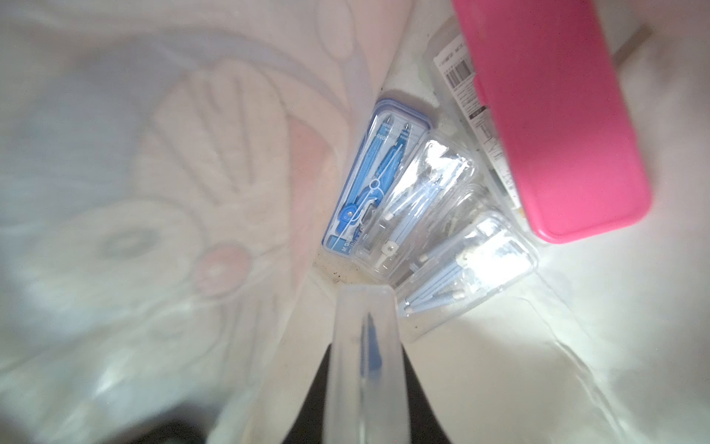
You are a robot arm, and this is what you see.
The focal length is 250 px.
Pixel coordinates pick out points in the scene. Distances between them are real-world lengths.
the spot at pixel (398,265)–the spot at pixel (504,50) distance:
0.158 m
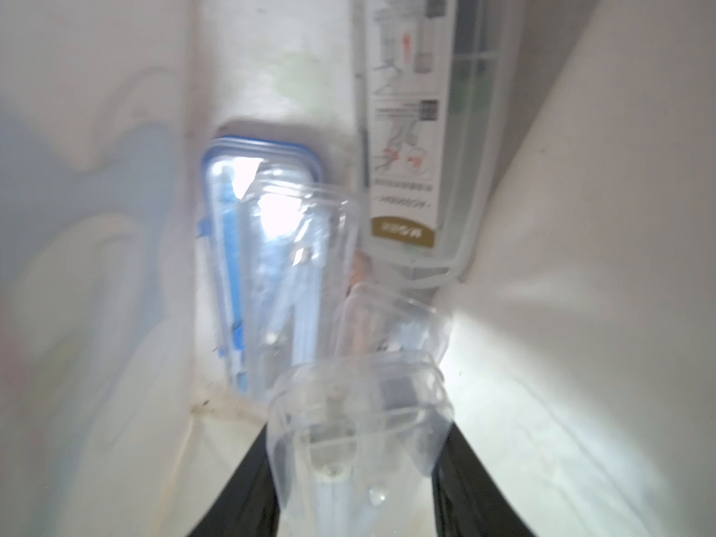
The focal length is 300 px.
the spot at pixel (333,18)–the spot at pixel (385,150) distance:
0.037 m
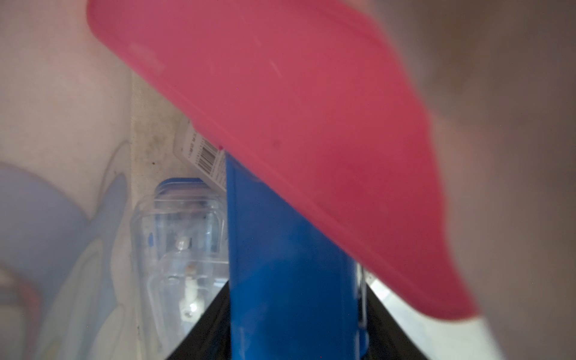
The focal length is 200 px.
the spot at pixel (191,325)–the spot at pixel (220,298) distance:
0.083 m
